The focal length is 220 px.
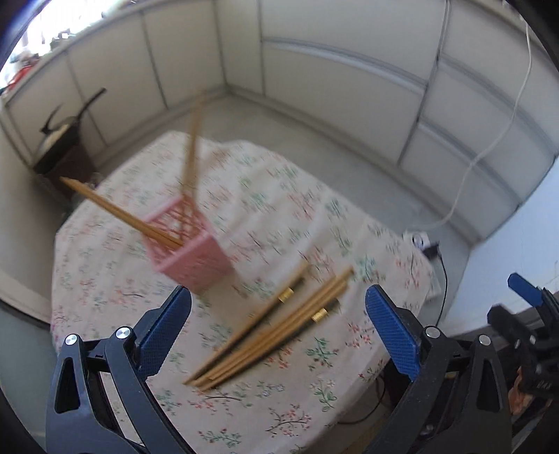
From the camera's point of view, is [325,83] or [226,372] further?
[325,83]

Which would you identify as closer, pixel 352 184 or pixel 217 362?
pixel 217 362

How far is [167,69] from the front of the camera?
0.797 m

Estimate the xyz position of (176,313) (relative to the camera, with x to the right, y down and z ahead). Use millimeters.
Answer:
(-49, 40, 88)

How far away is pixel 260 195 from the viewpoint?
1.187ft

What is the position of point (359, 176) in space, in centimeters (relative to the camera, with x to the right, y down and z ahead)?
(29.8, -19.5, 75.6)

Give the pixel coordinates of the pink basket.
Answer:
(187, 244)

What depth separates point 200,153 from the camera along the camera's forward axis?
0.420 meters

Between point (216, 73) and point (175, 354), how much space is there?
1.386 meters

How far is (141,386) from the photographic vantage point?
1.56 inches

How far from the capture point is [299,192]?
1.189 feet

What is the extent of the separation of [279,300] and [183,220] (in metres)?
0.157

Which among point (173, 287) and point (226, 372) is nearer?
point (226, 372)

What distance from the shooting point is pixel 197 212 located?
220 mm

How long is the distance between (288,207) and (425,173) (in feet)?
1.804

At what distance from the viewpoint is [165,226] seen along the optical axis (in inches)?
9.56

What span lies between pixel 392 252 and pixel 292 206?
6.99 inches

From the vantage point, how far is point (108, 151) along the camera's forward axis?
86.0 cm
